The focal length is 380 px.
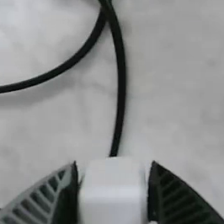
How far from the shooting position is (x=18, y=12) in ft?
0.594

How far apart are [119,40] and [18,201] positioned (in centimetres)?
8.3

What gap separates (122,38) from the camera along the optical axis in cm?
16.4

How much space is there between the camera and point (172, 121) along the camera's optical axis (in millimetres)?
158

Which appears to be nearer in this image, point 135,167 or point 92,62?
point 135,167

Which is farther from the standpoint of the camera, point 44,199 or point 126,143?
point 126,143

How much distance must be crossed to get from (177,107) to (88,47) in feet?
0.152

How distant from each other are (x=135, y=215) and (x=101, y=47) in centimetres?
8.1

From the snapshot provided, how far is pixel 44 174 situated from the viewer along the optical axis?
0.593 feet

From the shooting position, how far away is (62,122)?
0.577 feet

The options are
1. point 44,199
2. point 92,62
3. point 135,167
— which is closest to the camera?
point 44,199

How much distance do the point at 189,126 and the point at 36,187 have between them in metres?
0.072

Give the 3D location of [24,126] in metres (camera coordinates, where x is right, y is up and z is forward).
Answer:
(-0.043, -0.007, 0.183)

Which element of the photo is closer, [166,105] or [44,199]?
[44,199]

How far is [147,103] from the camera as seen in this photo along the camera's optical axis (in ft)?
0.529

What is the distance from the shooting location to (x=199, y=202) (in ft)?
0.349

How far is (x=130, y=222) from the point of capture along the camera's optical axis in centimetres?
11.3

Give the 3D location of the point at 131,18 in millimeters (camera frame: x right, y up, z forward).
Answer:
(8, 40, 162)

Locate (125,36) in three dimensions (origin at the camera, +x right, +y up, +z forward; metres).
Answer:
(0.006, 0.032, 0.163)

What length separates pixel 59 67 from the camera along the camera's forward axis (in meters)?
0.170

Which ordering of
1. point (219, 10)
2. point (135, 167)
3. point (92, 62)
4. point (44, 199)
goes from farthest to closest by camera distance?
point (92, 62) > point (219, 10) > point (135, 167) > point (44, 199)

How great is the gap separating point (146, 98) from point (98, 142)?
0.096 feet
